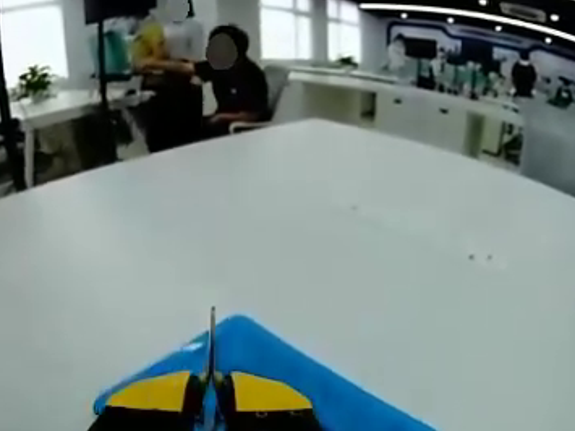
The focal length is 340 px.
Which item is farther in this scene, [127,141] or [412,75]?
[412,75]

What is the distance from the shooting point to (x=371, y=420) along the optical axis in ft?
0.585

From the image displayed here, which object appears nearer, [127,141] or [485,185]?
[485,185]

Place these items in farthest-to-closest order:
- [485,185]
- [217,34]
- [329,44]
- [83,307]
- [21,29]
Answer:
[329,44]
[21,29]
[217,34]
[485,185]
[83,307]

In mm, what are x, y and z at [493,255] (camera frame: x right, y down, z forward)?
(304, 56, 433)

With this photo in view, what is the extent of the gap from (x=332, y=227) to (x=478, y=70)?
5274 millimetres

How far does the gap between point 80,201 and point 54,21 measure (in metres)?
3.978

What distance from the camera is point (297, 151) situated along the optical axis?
2.643ft

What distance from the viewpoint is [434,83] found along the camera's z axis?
191.01 inches

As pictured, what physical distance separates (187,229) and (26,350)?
265mm

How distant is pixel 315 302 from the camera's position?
33.6 cm

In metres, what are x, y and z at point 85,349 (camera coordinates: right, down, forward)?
(-0.168, 0.119, 0.242)

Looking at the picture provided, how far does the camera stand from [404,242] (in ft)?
1.489

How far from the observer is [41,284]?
1.002 feet

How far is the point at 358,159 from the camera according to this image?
77.8 cm

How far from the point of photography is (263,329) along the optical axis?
224 mm

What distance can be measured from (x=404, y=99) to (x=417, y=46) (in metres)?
3.045

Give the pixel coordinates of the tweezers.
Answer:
(211,349)
